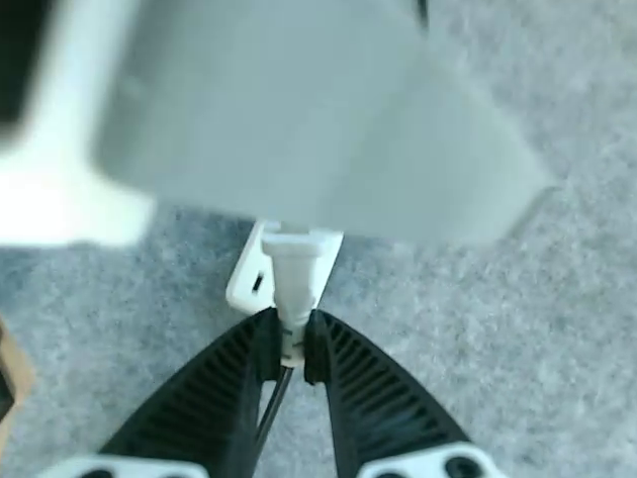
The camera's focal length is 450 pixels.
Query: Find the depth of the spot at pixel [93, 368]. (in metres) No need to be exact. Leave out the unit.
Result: 0.16
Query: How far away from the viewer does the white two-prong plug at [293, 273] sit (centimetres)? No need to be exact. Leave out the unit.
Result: 11
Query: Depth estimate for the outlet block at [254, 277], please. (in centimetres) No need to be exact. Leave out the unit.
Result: 16
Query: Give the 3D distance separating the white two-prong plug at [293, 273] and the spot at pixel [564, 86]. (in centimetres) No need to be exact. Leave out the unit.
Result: 16
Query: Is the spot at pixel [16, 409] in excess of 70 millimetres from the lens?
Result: yes
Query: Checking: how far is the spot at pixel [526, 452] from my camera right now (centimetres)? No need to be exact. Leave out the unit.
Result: 17
